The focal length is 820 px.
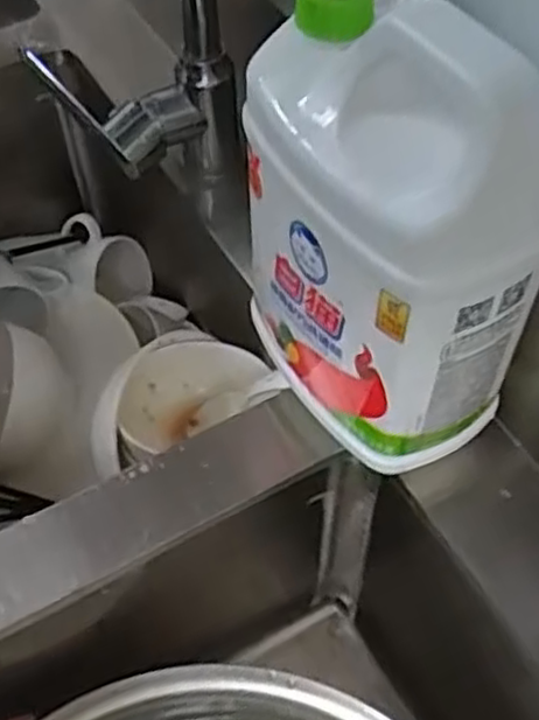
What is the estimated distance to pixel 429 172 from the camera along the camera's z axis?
29.9 cm

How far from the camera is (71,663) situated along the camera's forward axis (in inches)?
20.31

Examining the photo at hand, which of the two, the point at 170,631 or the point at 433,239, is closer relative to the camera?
the point at 433,239

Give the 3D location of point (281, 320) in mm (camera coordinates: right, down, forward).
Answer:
(6, -21, 430)

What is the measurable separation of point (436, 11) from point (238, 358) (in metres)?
0.352

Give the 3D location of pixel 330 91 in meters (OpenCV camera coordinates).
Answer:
(0.024, -0.107, 0.326)

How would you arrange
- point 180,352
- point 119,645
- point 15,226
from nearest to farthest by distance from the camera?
point 119,645, point 180,352, point 15,226

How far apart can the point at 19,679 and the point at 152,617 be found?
0.290 ft

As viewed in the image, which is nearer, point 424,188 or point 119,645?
point 424,188

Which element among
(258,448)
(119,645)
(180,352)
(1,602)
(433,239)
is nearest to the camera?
(433,239)

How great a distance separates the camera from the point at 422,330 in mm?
335

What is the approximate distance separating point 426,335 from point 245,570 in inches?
10.73

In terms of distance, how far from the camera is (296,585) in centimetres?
62.0

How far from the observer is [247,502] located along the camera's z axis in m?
0.455

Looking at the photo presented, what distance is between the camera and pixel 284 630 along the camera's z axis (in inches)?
25.51

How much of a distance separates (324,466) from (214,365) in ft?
0.560

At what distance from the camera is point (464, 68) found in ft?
0.942

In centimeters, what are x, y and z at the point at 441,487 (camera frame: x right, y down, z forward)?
(9.8, 7.3, 47.8)

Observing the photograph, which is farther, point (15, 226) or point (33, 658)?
point (15, 226)

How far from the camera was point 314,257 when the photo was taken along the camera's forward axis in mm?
363

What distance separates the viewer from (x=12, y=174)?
2.722ft

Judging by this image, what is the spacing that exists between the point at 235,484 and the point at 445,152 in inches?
9.02

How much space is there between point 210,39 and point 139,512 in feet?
0.999
